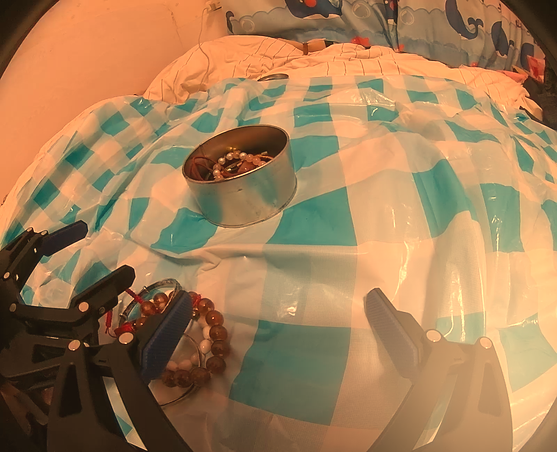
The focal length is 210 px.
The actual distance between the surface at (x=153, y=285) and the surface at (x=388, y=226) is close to 7.1in.
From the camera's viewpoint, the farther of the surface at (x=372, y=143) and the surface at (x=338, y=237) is the surface at (x=372, y=143).
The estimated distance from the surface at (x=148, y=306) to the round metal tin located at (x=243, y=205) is 4.1in.
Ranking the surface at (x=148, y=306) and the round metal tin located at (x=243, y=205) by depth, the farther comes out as the round metal tin located at (x=243, y=205).
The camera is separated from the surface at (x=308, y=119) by 11.0in.
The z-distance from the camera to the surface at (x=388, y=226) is 4.7in.
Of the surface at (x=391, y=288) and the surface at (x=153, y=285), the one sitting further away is the surface at (x=153, y=285).
